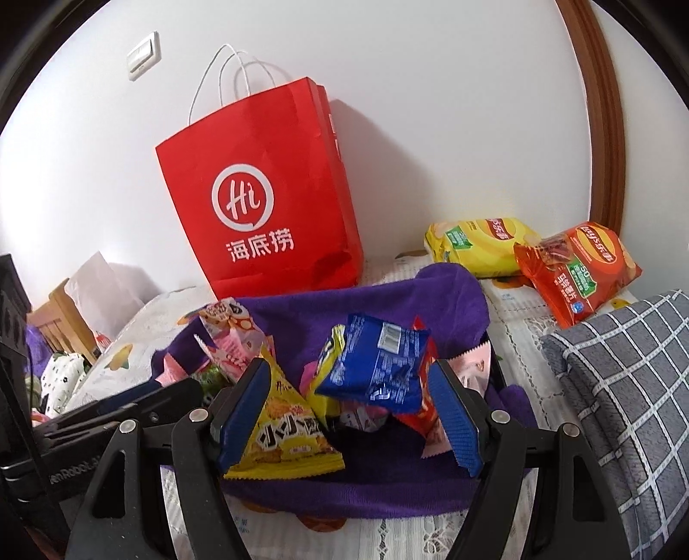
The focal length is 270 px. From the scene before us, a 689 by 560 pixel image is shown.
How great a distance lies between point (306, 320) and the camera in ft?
0.968

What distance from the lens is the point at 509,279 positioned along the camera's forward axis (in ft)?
0.986

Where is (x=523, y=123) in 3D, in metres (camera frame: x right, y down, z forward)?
(0.273, -0.267, 0.287)

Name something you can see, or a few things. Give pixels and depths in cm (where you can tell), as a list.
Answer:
- checked pillow [624, 370]
- blue pack [374, 366]: 12.7 cm
- triangular yellow pack [288, 435]: 13.1 cm
- red bag [262, 202]: 28.3 cm

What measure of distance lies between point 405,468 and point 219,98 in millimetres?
512

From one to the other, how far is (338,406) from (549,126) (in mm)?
494

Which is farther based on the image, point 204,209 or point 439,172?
point 439,172

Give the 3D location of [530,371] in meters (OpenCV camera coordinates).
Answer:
(0.151, 0.065, 0.179)

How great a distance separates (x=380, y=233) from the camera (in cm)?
41.4

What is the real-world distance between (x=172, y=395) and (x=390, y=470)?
0.137 metres

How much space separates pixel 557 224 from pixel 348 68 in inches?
17.34

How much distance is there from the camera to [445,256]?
11.66 inches

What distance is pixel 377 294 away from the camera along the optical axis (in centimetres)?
27.7

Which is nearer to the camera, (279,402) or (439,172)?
(279,402)

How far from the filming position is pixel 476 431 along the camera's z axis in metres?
0.066

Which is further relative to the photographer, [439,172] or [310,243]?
[439,172]

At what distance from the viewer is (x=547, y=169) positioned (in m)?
0.320

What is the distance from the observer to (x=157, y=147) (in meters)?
0.242
